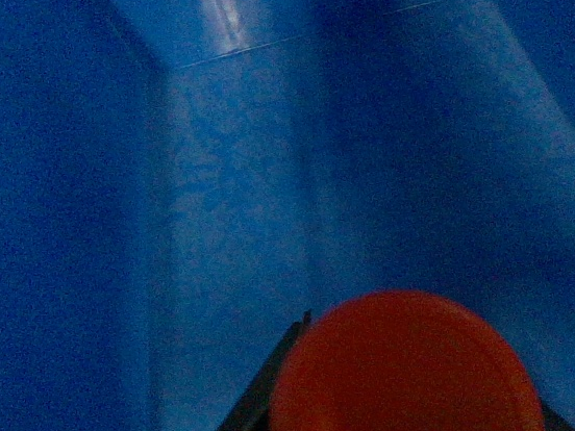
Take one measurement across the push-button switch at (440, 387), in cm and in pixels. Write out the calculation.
Real size ≈ 3.9 cm
Endpoints: (275, 387), (533, 387)
Size in pixels = 533 - 275 = 258 px
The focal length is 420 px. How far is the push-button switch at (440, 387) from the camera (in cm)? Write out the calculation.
Distance from the camera = focal length * real size / size in pixels = 420 * 3.9 / 258 = 6.3 cm
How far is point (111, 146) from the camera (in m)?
0.293
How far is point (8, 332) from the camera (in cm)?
17.3
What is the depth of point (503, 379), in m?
0.061
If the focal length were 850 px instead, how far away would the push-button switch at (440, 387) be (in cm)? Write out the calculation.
Distance from the camera = focal length * real size / size in pixels = 850 * 3.9 / 258 = 12.8 cm
